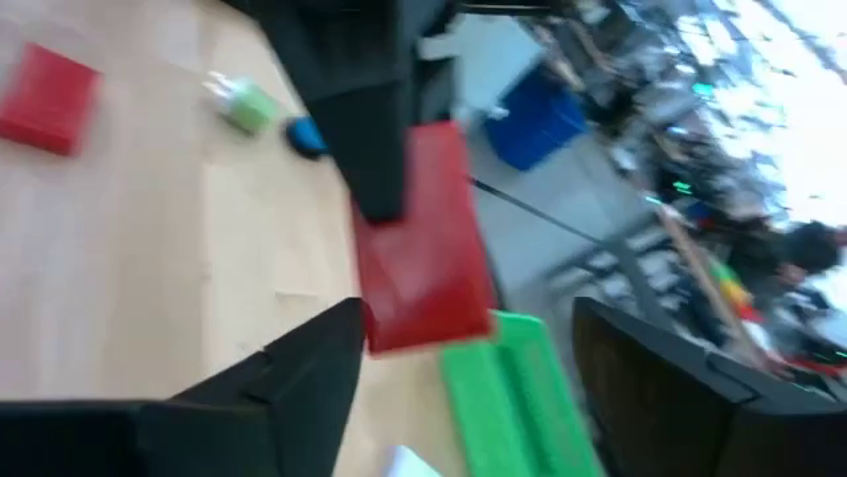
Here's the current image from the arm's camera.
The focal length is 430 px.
For the tool tip to get to the red block at (48,97), move it 21.8 cm to the left, 4.7 cm up and 14.8 cm forward.
